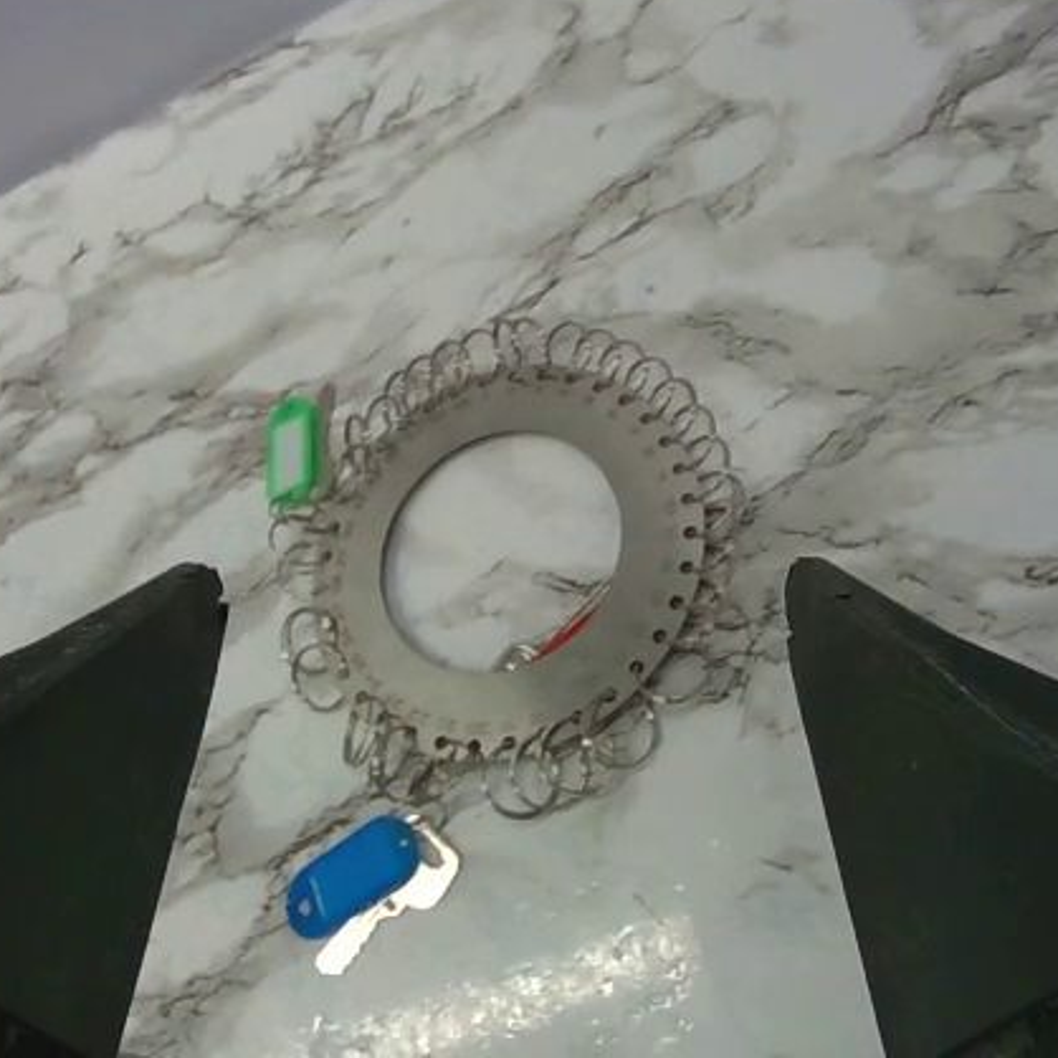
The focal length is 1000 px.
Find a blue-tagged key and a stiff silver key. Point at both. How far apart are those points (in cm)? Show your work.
Blue-tagged key: pixel (370, 861), depth ≈ 30.1 cm
Stiff silver key: pixel (439, 861), depth ≈ 29.7 cm
Offset across the image ≈ 2.1 cm
Depth offset = 30.1 - 29.7 = 0.4 cm
Distance = √(offset across the image² + depth offset²) = √(2.1² + 0.4²) = 2.1 cm
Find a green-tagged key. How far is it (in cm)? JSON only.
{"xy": [292, 426], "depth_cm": 39.1}
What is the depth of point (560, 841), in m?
0.287
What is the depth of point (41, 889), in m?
0.096
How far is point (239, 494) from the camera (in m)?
0.390
